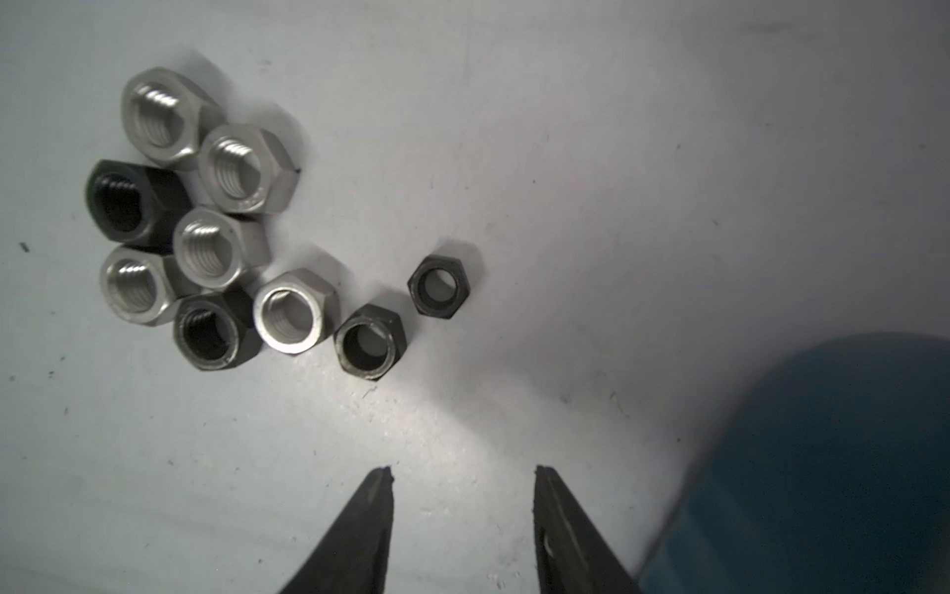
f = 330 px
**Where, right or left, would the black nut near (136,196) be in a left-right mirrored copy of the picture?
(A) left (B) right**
B

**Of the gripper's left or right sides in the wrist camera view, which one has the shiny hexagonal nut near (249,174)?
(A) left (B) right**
A

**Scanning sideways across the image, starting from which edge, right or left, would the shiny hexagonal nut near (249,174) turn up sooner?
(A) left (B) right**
A

